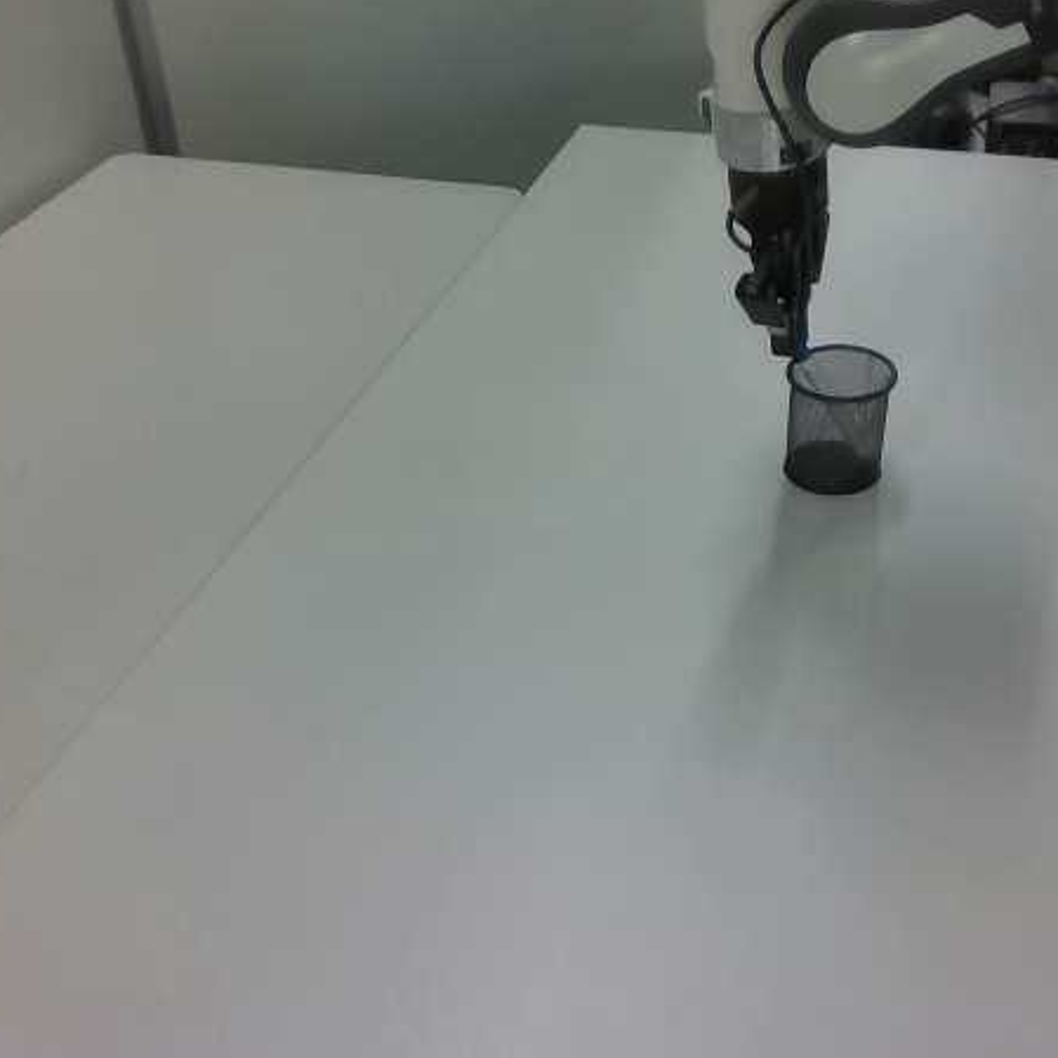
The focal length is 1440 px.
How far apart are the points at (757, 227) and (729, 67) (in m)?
0.13
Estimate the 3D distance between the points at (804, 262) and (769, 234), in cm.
6.8
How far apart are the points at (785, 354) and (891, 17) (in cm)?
34.9
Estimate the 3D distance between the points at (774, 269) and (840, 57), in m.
0.24
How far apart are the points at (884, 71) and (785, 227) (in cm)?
20.9
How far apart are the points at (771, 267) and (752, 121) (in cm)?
12.3
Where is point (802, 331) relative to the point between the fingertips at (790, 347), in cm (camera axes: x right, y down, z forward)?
0.9, -1.3, -0.6
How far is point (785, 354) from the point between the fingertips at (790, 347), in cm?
2.2
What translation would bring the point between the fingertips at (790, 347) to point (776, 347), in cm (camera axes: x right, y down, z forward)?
-1.6, 0.2, -1.9
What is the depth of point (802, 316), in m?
1.19
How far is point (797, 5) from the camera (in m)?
0.98
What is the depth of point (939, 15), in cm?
87.4
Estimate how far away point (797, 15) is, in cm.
98.8
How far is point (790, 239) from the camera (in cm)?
112.6
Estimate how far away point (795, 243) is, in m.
1.14
